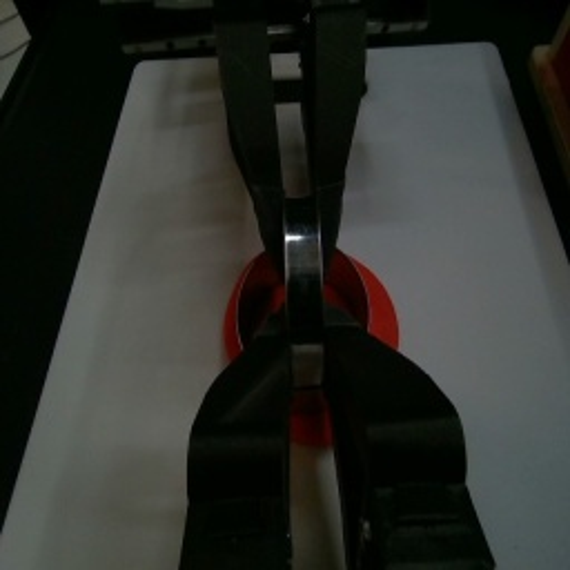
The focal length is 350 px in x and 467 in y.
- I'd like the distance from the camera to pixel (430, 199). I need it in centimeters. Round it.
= 21
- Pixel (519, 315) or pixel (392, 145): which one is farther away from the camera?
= pixel (392, 145)
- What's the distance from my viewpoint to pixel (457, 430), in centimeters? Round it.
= 7
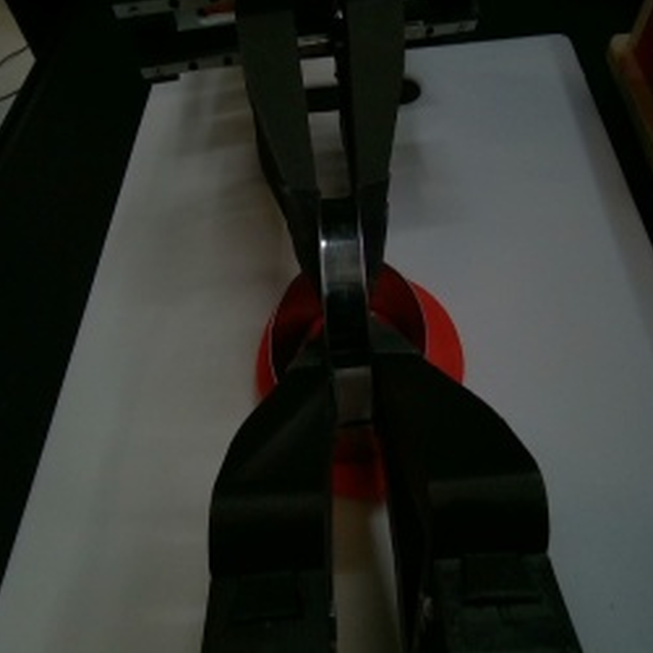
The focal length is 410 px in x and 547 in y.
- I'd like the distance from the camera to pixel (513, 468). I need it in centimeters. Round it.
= 7
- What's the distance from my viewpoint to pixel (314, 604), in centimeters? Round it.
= 7
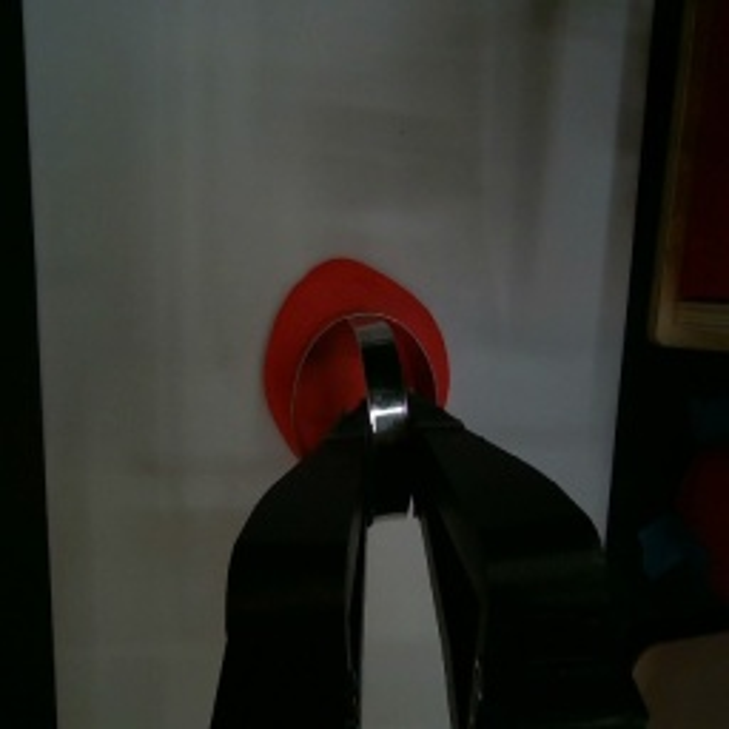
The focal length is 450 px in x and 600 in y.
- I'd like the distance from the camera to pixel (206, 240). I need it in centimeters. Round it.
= 22
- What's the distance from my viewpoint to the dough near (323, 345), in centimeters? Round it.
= 22
